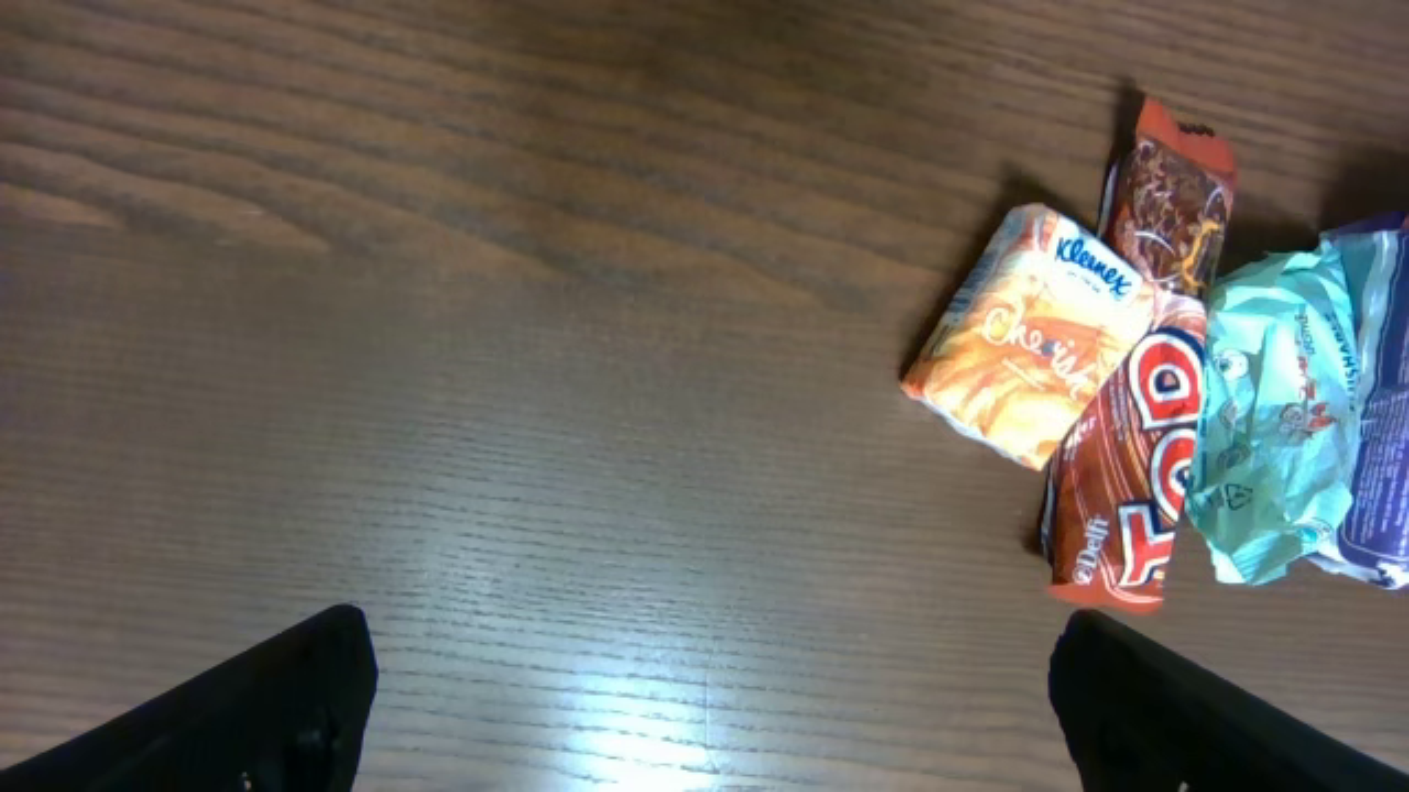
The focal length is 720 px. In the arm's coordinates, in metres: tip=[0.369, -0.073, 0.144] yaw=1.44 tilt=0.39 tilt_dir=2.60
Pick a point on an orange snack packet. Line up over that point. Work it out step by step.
Orange snack packet: pixel (1049, 311)
Where the gripper would land: (635, 448)
Gap right in the picture ≈ 0.130 m
Gap up in the picture ≈ 0.048 m
Picture right, in the arm's axes = (cos(yaw), sin(yaw)) = (cos(1.44), sin(1.44)) = (0.130, 0.991)
Picture up, in the arm's axes = (-sin(yaw), cos(yaw)) = (-0.991, 0.130)
Move = gap right × picture right + gap up × picture up = 0.130 × (0.130, 0.991) + 0.048 × (-0.991, 0.130) = (-0.031, 0.135) m
Target = tip + move = (0.369, -0.073) + (-0.031, 0.135) = (0.338, 0.062) m
Length of the move = √((-0.031)² + 0.135²) = 0.139 m
Lined up before moving (within 0.02 m)? 0.139 ≥ 0.02, so no
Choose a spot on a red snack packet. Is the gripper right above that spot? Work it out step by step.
Red snack packet: pixel (1117, 476)
Where the gripper would land: (635, 448)
Gap right in the picture ≈ 0.165 m
Gap up in the picture ≈ -0.009 m
Picture right, in the arm's axes = (cos(yaw), sin(yaw)) = (cos(1.44), sin(1.44)) = (0.130, 0.991)
Picture up, in the arm's axes = (-sin(yaw), cos(yaw)) = (-0.991, 0.130)
Move = gap right × picture right + gap up × picture up = 0.165 × (0.130, 0.991) + (-0.009) × (-0.991, 0.130) = (0.030, 0.162) m
Target = tip + move = (0.369, -0.073) + (0.030, 0.162) = (0.399, 0.089) m
Length of the move = √(0.030² + 0.162²) = 0.165 m
Lined up (within 0.02 m)? 0.165 ≥ 0.02, so no
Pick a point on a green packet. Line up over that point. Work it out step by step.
Green packet: pixel (1280, 421)
Where the gripper would land: (635, 448)
Gap right in the picture ≈ 0.211 m
Gap up in the picture ≈ 0.013 m
Picture right, in the arm's axes = (cos(yaw), sin(yaw)) = (cos(1.44), sin(1.44)) = (0.130, 0.991)
Picture up, in the arm's axes = (-sin(yaw), cos(yaw)) = (-0.991, 0.130)
Move = gap right × picture right + gap up × picture up = 0.211 × (0.130, 0.991) + 0.013 × (-0.991, 0.130) = (0.015, 0.211) m
Target = tip + move = (0.369, -0.073) + (0.015, 0.211) = (0.384, 0.138) m
Length of the move = √(0.015² + 0.211²) = 0.212 m
Lined up before moving (within 0.02 m)? 0.212 ≥ 0.02, so no
